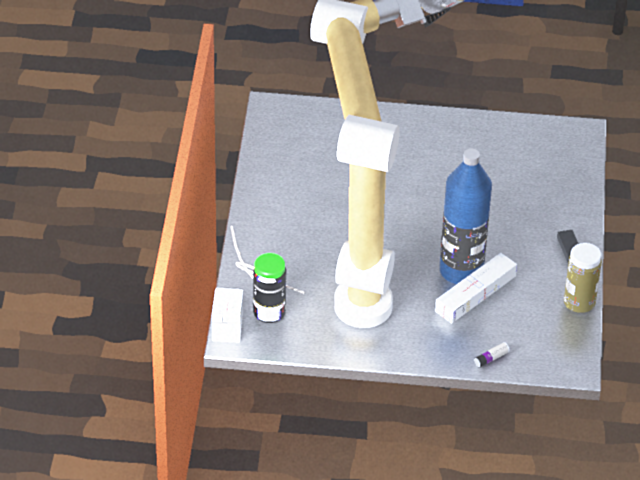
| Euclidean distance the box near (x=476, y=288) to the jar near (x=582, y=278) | 0.2 metres. |
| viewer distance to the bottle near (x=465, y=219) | 4.7 metres. |
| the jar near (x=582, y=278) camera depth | 4.7 metres. |
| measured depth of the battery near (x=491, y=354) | 4.7 metres. |
